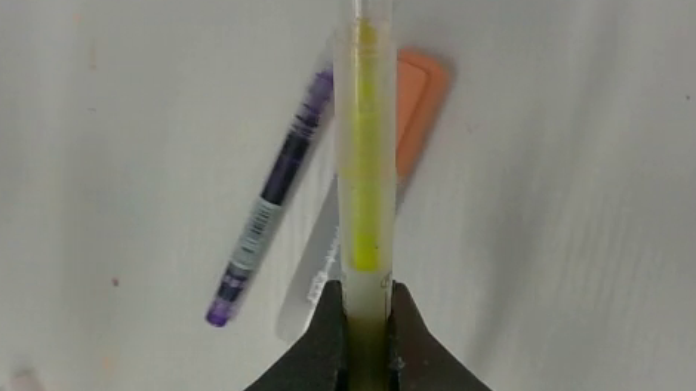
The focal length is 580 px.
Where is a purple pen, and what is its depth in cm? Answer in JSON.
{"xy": [259, 228], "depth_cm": 22.4}
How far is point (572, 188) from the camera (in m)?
0.20
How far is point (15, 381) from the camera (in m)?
0.27
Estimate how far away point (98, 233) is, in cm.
25.1
